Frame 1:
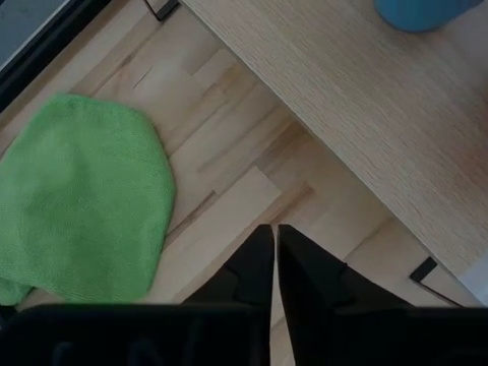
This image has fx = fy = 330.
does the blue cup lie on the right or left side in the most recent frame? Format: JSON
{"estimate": "right"}

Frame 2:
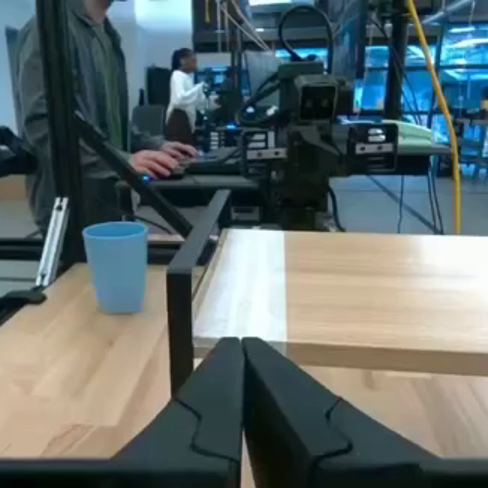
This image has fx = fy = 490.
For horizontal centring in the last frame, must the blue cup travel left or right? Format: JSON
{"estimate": "right"}

